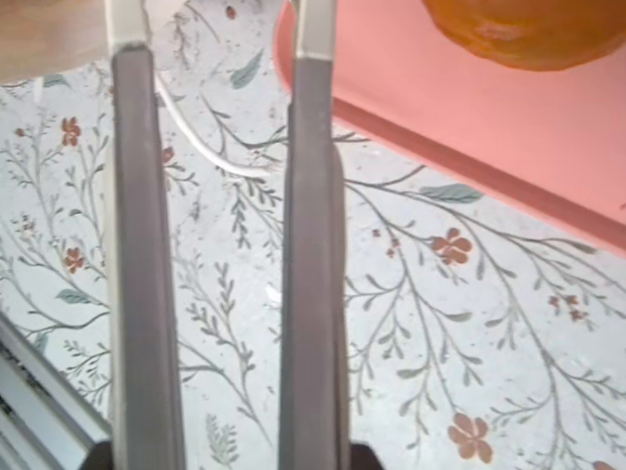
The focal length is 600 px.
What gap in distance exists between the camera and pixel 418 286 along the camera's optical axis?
0.921 feet

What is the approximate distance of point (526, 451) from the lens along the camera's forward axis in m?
0.268

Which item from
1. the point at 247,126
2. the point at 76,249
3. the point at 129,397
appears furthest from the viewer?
the point at 76,249

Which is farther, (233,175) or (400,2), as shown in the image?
(233,175)

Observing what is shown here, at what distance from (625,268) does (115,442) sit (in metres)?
0.219

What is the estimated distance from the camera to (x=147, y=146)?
92 mm

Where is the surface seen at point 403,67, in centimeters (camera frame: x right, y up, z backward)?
(4.0, 7.2, -27.2)

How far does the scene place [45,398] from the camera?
0.387 metres

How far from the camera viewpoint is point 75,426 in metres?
0.377

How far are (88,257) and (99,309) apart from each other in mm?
31

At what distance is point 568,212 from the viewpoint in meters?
0.247

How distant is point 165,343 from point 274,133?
0.228 m

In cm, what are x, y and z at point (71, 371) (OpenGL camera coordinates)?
(-15.4, -7.9, -37.6)

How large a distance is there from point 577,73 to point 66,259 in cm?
30.3

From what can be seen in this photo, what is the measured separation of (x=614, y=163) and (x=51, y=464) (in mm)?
355

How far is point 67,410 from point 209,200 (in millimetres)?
164

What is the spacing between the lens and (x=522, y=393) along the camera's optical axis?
26.6cm

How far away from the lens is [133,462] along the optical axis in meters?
0.082

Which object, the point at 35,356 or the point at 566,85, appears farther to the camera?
the point at 35,356

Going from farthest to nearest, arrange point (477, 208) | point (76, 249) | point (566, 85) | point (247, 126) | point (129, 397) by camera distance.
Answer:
point (76, 249), point (247, 126), point (477, 208), point (566, 85), point (129, 397)

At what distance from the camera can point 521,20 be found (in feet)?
0.701

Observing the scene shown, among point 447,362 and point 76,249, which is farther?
point 76,249

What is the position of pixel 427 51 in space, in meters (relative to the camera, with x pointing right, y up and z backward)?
(0.050, 0.078, -0.268)
